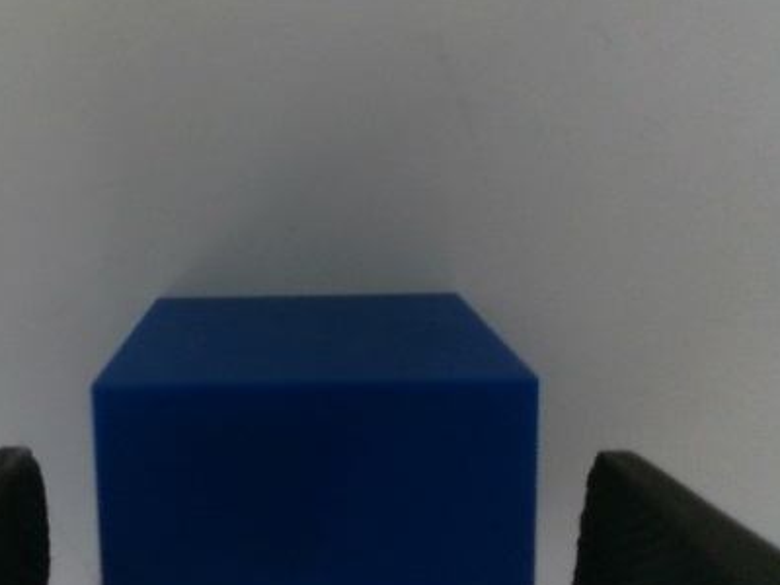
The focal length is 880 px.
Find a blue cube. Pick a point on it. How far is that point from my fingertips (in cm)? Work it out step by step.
Where the fingertips would meet: at (318, 510), depth: about 11.9 cm
Blue cube: at (318, 420), depth: about 11.0 cm
Forward = object depth - fingertip depth = 11.0 - 11.9 = -0.9 cm
Right of the fingertips: about 0.0 cm
Down from the fingertips: about -1.4 cm
Distance = sqrt(forward^2 + right^2 + down^2) = sqrt((-0.9)^2 + 0.0^2 + (-1.4)^2) = 1.7 cm
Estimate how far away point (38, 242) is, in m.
0.162
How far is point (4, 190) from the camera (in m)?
0.161
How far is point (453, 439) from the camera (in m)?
0.110
